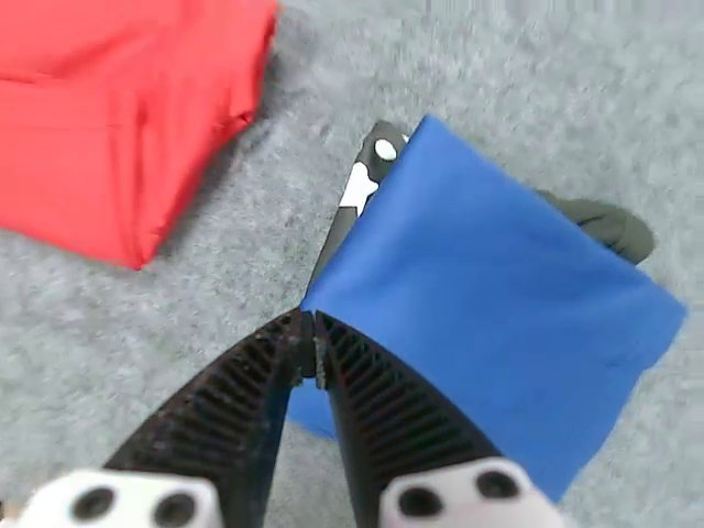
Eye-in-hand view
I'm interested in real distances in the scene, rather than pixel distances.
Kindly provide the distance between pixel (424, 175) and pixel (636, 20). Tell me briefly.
roughly 16.6 cm
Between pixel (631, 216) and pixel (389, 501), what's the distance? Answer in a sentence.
It's about 24.8 cm.
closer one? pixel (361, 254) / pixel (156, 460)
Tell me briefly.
Pixel (156, 460), it seems.
